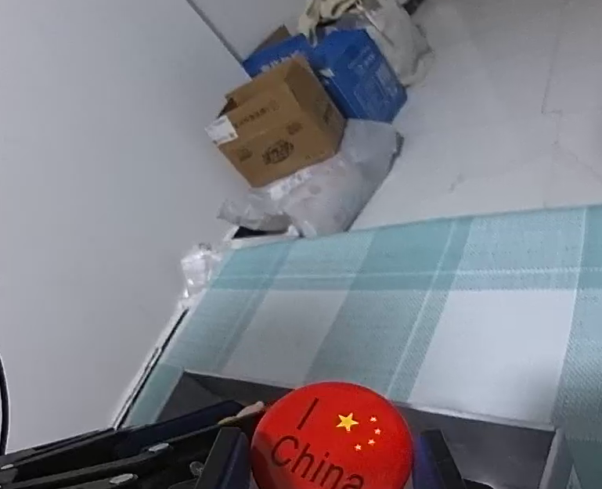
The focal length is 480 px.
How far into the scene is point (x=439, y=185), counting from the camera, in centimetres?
105.5 cm, roughly.

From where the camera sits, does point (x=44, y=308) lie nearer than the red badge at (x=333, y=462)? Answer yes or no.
No

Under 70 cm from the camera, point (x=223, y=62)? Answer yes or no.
No

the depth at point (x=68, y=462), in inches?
Roughly 6.5 in.

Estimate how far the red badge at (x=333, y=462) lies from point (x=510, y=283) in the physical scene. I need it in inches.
Around 6.2 in, point to point.

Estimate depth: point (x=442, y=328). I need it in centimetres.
23.5 cm.

